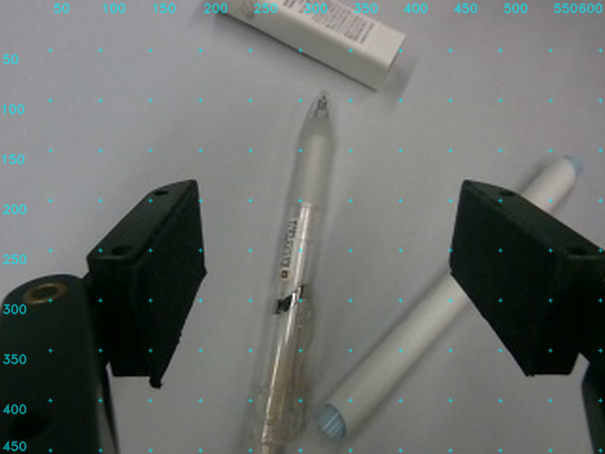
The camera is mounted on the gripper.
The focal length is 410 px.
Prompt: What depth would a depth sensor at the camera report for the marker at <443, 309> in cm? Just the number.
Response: 15.4

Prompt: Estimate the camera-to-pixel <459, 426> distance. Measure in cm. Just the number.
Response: 14.8

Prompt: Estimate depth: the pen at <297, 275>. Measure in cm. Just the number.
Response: 16.2

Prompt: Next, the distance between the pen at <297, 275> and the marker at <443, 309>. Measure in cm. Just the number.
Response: 5.7

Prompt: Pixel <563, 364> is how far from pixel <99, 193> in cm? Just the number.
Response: 16.7

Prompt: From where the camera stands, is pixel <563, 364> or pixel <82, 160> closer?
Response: pixel <563, 364>

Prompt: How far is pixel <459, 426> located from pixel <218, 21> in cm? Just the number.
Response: 20.2

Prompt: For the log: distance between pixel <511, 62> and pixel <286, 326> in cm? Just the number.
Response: 16.2

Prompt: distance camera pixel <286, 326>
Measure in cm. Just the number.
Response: 15.6

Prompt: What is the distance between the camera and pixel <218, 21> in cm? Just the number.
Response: 19.5

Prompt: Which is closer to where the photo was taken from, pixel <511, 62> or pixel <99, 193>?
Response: pixel <99, 193>

